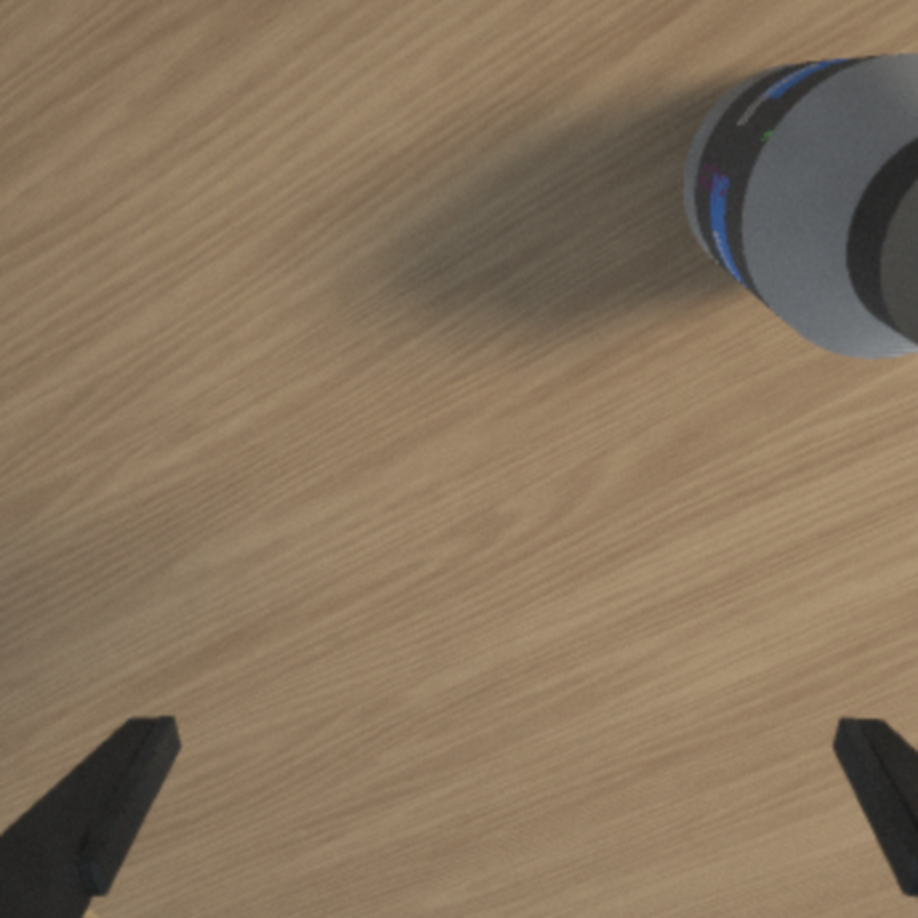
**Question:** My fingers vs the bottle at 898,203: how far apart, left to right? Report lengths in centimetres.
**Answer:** Just about 5.1 centimetres to the right.

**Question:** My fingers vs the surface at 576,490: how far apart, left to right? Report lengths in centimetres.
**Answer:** Just about 1.8 centimetres to the right.

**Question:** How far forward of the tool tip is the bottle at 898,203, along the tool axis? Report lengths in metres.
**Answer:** 0.028 metres or so.

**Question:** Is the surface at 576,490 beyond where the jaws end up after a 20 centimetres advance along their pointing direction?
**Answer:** no

